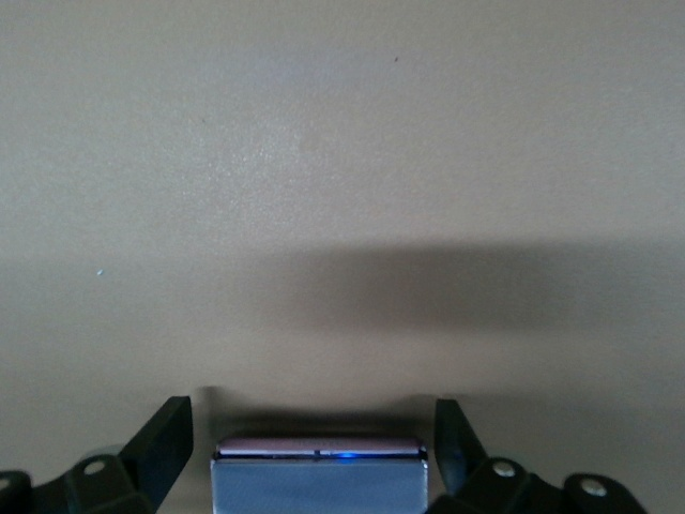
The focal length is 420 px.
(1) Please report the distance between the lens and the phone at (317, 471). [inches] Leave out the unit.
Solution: 5.4
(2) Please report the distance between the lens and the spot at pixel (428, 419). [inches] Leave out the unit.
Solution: 5.9
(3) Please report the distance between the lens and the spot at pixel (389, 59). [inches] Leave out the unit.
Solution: 5.5
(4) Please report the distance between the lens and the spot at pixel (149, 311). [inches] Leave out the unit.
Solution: 6.1
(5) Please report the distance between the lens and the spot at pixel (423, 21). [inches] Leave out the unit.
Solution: 5.4
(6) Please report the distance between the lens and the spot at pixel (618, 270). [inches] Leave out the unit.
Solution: 5.5
